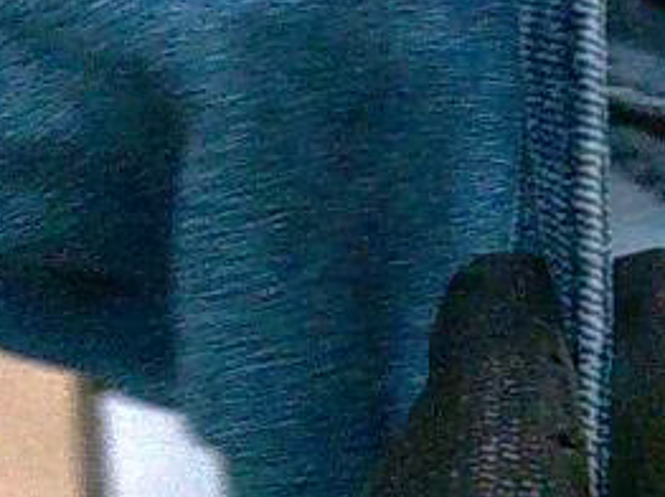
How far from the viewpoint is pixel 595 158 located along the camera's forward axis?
0.283ft

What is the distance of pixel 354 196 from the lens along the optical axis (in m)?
0.110

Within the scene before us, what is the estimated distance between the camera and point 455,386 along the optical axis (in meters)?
0.070

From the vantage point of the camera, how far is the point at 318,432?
0.113 metres

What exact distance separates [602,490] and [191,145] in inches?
2.31

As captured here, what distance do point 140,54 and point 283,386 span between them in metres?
0.038

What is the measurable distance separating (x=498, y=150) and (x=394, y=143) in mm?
11

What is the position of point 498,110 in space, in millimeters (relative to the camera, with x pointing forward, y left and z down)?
(110, -18, -15)

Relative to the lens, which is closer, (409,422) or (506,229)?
(409,422)

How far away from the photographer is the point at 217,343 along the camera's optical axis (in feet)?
0.360

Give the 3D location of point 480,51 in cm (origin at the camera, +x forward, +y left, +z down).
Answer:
(11.0, -1.6, -2.2)

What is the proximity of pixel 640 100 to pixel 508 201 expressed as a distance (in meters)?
0.110

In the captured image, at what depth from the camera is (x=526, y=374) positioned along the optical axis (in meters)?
0.070

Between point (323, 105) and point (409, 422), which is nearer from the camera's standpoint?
point (409, 422)

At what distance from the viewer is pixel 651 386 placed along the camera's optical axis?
71 millimetres

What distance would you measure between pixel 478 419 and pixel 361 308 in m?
0.046

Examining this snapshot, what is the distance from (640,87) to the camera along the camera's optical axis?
21.0cm

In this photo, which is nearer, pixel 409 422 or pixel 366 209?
pixel 409 422

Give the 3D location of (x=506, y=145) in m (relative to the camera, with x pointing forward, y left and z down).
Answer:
(0.109, -0.019, -0.011)

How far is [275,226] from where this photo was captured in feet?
0.355

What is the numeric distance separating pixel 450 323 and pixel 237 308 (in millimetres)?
35
